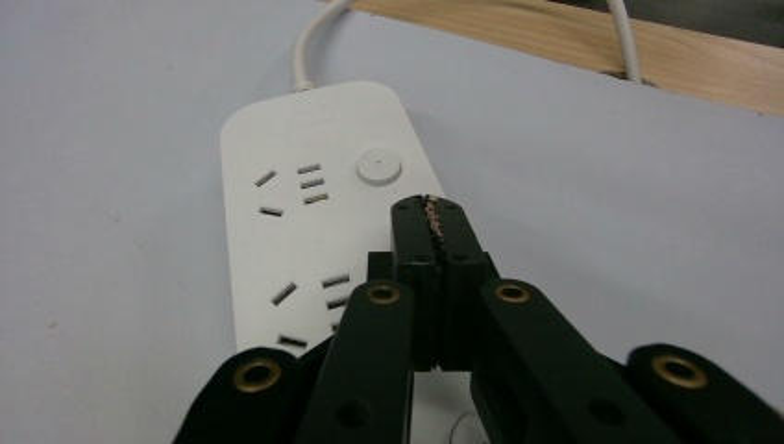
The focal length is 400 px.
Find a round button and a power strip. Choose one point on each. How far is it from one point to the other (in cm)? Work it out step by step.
Round button: at (379, 167), depth ≈ 12.9 cm
Power strip: at (306, 222), depth ≈ 12.0 cm
Difference across the image ≈ 2.8 cm
Depth difference = 12.9 - 12.0 = 0.9 cm
Total distance = √(difference across the image² + depth difference²) = √(2.8² + 0.9²) = 2.9 cm
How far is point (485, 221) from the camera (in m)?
0.156
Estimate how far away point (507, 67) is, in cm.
21.1
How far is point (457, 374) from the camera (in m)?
0.080
